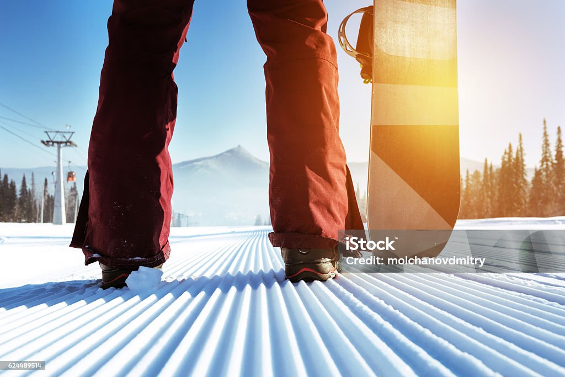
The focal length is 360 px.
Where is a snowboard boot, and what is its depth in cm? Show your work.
Location: (117, 275)
Edges: (102, 279), (162, 265)
Size in the image = √((162 - 102)² + (279 - 265)²) = 62 px
Actual size ≈ 14.7 cm
Distance = focal length · actual size / size in the image = 360 · 14.7 / 62 = 85.4 cm
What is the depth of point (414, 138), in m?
1.235
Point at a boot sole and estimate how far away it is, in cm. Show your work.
Location: (310, 275)
Edges: (286, 277), (335, 274)
Size in the image = √((335 - 286)² + (277 - 274)²) = 49 px
Actual size ≈ 11.8 cm
Distance = focal length · actual size / size in the image = 360 · 11.8 / 49 = 86.7 cm
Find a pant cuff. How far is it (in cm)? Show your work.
Location: (127, 260)
Edges: (85, 259), (168, 257)
Size in the image = √((168 - 85)² + (259 - 257)²) = 83 px
Actual size ≈ 20.4 cm
Distance = focal length · actual size / size in the image = 360 · 20.4 / 83 = 88.5 cm
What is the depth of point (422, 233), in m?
1.130
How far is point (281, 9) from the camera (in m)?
0.934
